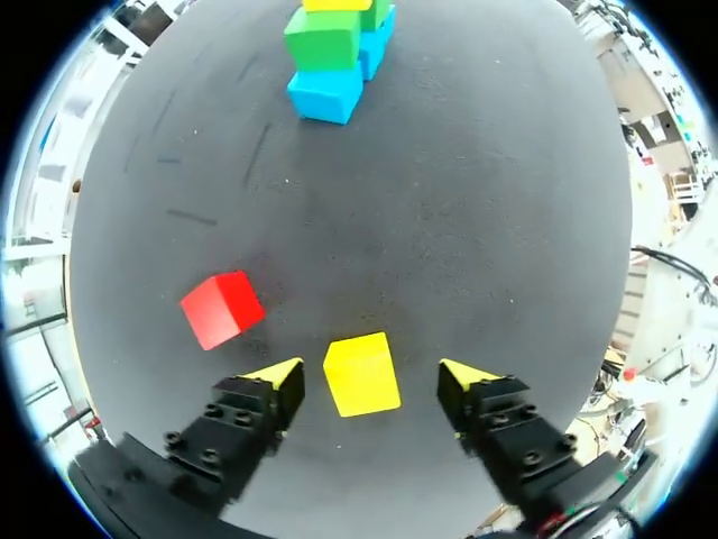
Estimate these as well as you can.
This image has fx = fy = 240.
Query: whether the desk at (471,202) is farther from the viewer than the loose yellow cube at (361,374)
Format: JSON
Result: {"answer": true}
Query: Please report the distance between the lens and the spot at (328,103). Measure in centimetres. Format: JSON
Result: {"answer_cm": 9.4}
Query: Quick one: depth of the spot at (458,449)? Measure in centimetres. Format: JSON
Result: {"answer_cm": 13.2}
Query: Could you work out the distance between the desk at (471,202) and the loose yellow cube at (361,374)? Measure in centimetres. Format: JSON
Result: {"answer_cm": 10.5}
Query: What is the depth value of the spot at (467,316)? Measure in centimetres. Format: JSON
Result: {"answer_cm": 12.4}
Query: Is the spot at (233,387) nearer the camera than the spot at (224,148), or is it the reverse? Format: JSON
Result: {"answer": "spot at (233,387)"}
Query: Could you work out the distance between the spot at (224,148) and the spot at (458,449)? Measure in centimetres. Format: JSON
Result: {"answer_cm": 26.5}
Query: Give me the depth of the spot at (439,431). Measure in centimetres. Format: JSON
Result: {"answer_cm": 13.0}
